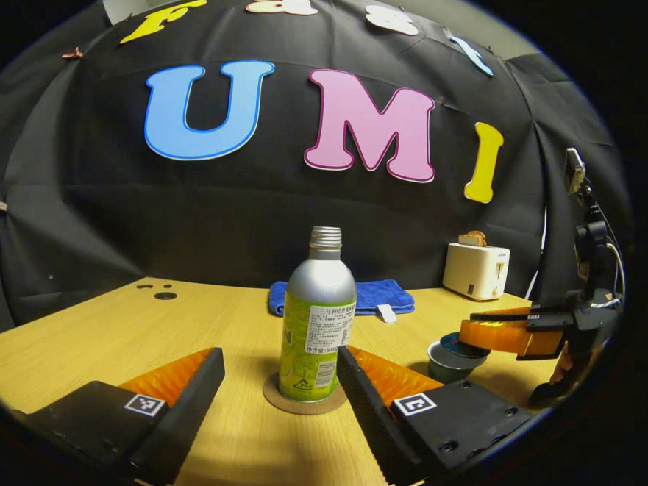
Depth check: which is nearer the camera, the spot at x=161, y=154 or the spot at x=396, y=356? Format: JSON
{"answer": "spot at x=396, y=356"}
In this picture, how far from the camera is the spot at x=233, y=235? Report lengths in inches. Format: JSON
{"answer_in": 19.9}
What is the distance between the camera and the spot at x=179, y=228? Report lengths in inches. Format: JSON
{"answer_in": 18.8}
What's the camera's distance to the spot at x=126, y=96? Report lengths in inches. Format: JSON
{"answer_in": 14.0}
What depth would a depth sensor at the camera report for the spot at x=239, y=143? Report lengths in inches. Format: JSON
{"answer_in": 17.7}
